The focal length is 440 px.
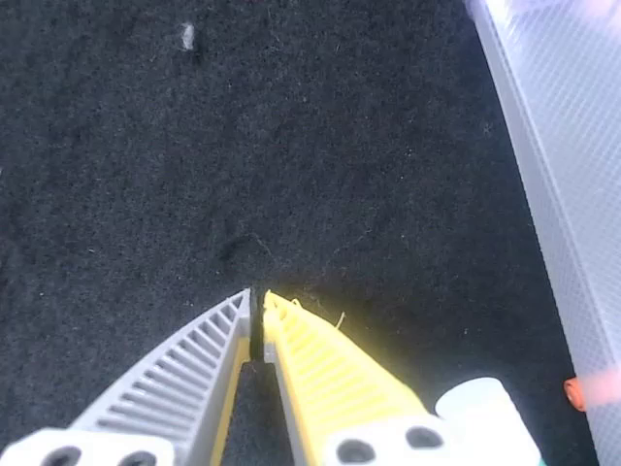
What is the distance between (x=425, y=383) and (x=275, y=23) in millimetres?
120

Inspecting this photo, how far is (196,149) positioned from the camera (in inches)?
5.40

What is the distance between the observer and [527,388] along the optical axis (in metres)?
0.131

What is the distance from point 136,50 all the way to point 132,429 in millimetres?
113

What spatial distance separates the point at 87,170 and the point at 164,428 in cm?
9.0

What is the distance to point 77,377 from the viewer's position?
5.12 inches

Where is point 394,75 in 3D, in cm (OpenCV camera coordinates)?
(3.0, -4.8, 14.0)

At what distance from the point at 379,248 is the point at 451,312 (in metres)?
0.029

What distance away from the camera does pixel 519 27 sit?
0.456 ft

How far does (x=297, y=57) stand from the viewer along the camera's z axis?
5.53 inches

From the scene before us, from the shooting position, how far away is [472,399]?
0.415 ft

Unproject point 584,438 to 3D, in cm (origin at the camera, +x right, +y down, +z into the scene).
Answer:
(8.4, 6.3, 13.0)

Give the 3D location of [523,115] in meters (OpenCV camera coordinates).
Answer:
(0.068, -0.034, 0.135)

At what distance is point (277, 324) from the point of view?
0.359ft

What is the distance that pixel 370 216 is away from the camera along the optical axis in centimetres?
13.5

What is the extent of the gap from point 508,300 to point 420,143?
0.055 meters

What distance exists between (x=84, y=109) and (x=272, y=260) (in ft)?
0.246

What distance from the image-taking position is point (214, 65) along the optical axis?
0.140m
